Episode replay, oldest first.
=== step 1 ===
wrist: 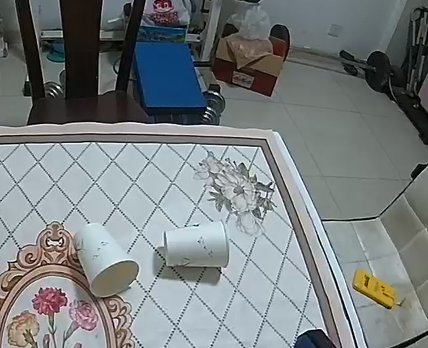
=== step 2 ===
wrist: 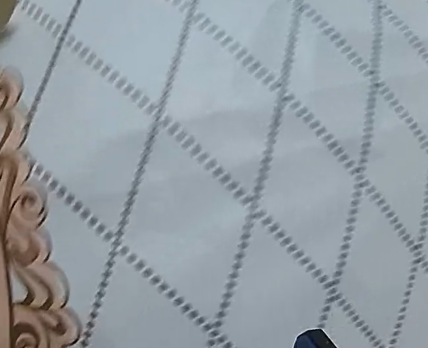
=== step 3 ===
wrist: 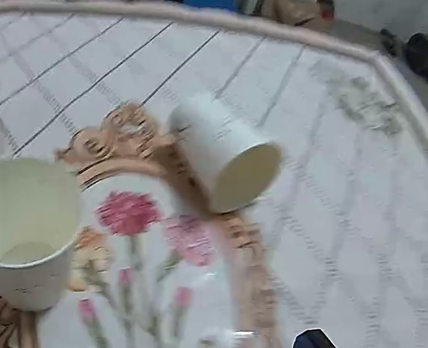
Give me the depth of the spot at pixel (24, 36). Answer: 0.45 m
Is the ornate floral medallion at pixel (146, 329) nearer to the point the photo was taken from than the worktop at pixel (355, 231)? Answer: yes
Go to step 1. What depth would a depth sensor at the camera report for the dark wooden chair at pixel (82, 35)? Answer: 1.22 m
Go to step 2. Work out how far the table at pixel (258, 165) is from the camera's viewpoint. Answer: 0.20 m
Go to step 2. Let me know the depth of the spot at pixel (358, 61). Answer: 0.23 m
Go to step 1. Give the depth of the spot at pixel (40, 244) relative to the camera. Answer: 0.56 m
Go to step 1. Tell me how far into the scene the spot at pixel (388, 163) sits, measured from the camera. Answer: 2.29 m
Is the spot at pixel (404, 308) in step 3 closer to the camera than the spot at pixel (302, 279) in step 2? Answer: no
